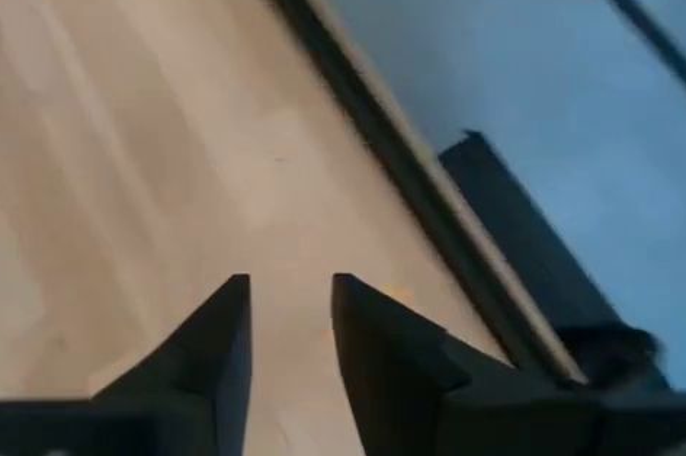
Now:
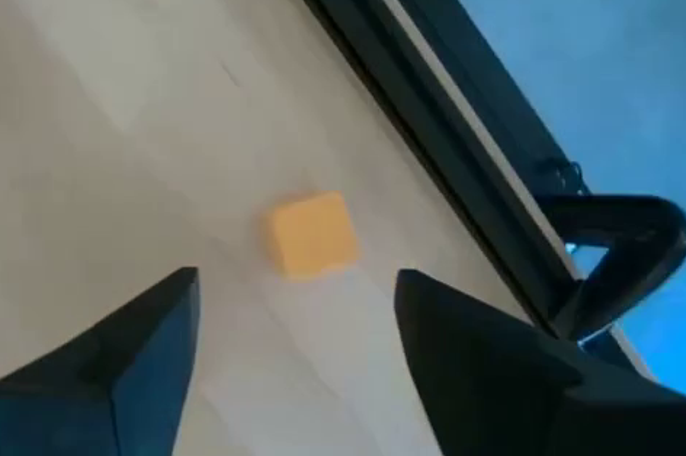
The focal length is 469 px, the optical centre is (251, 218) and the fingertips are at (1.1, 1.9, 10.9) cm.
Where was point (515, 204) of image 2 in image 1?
[525, 325]
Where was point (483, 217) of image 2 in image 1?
[506, 336]
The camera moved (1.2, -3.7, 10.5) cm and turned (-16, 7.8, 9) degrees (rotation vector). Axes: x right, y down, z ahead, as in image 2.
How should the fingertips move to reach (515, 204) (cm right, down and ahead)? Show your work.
In image 1: (525, 325)
Lens distortion: small
Corrected for the turn = (525, 325) rotated by (16, -7.8, -9) degrees = (445, 154)
Shift in x = 445 - 515 = -70 px
Pixels from centre = 445 - 251 = 194 px
Depth = (focal length · move right - pixels from centre · move ahead) / shift = (469 · 1.2 - 194 · 10.5) / (-70) = (562.8 - 2037) / (-70) = -1474.2 / (-70) = 21.1 cm
Right of the camera = (x - centre x) · depth / focal length = (515 - 251) · 21.1 / 469 = 11.9 cm
Down from the camera = (y - centre y) · depth / focal length = (204 - 218) · 21.1 / 469 = -0.6 cm
From the fingertips = (right, down, depth) - fingertips = (11.9, -0.6, 21.1) - (1.1, 1.9, 10.9) = (10.8, -2.5, 10.2) cm
Is that point where the fingertips would close? no
